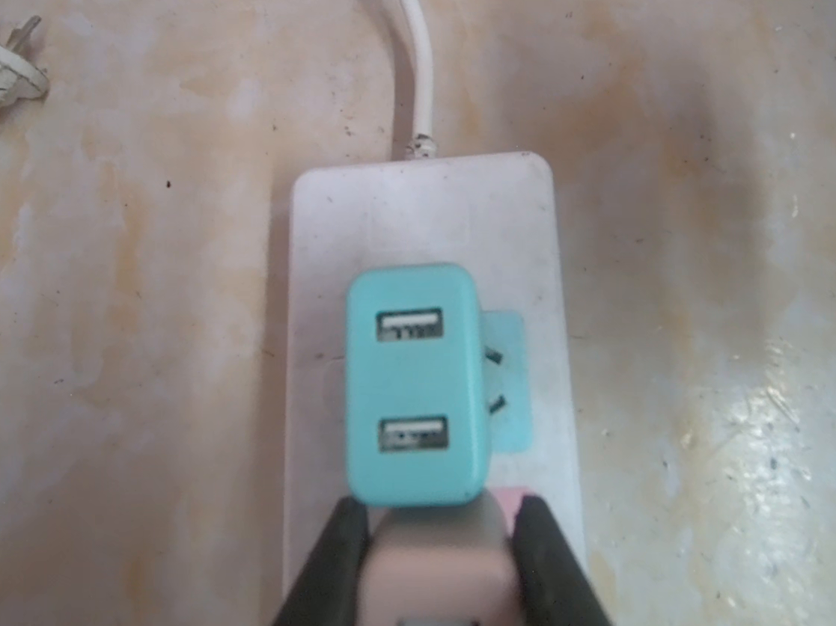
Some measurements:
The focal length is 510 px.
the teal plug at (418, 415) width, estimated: 2.5 cm
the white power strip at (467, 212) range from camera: 14.4 cm
